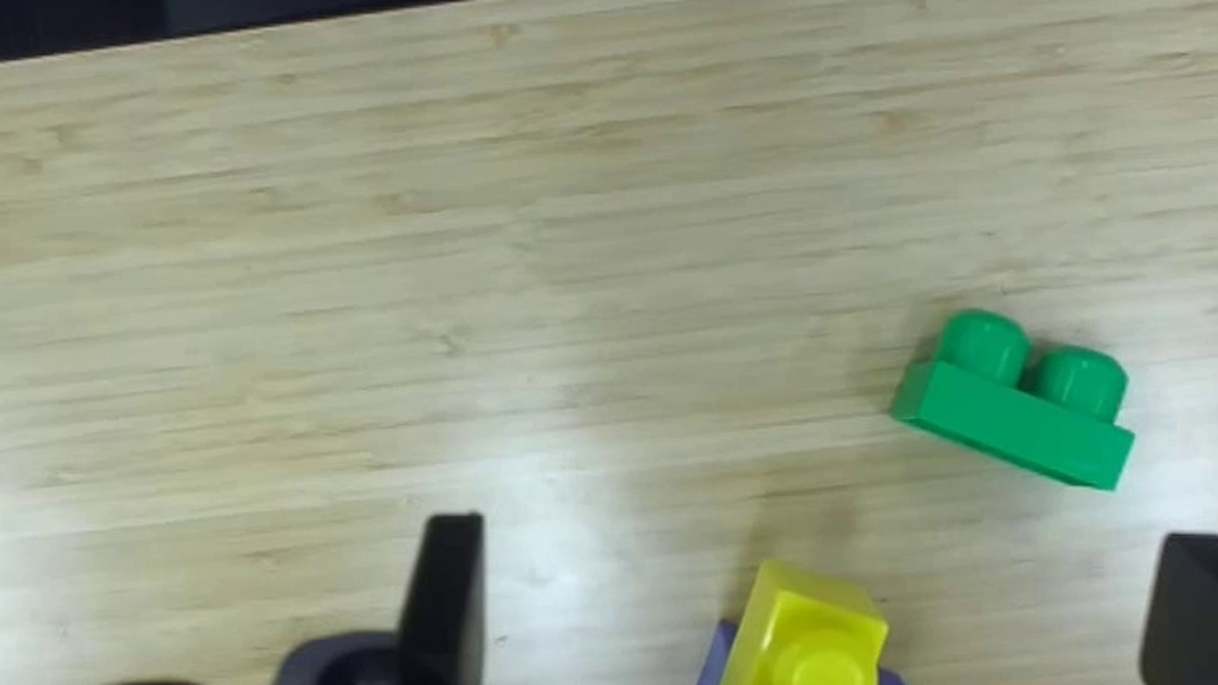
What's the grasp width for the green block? 70mm
